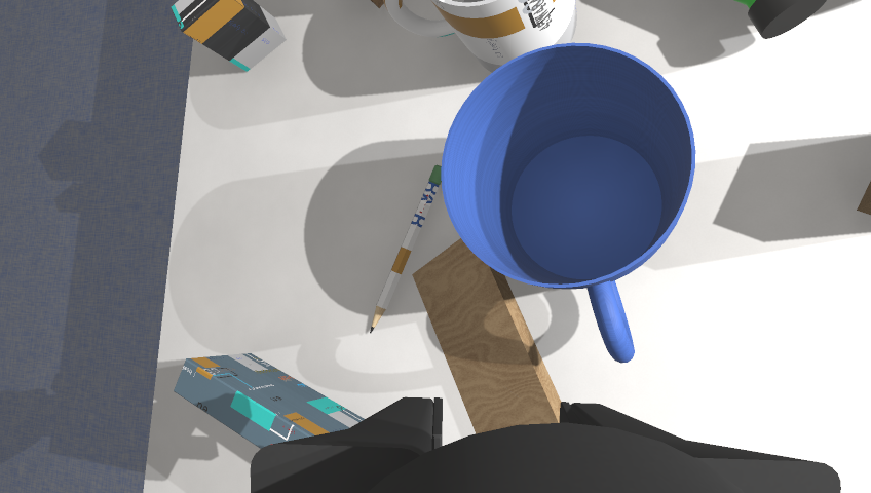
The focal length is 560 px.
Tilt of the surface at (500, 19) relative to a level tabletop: 89 deg
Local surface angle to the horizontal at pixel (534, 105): 85 deg
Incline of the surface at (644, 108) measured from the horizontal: 86 deg
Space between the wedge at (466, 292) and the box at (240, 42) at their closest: 20 cm
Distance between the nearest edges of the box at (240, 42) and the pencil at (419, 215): 16 cm
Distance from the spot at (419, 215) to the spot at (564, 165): 9 cm
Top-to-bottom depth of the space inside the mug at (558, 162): 9 cm
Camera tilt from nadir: 22 deg
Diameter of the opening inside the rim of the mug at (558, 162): 10 cm
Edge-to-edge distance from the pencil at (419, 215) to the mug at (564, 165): 5 cm
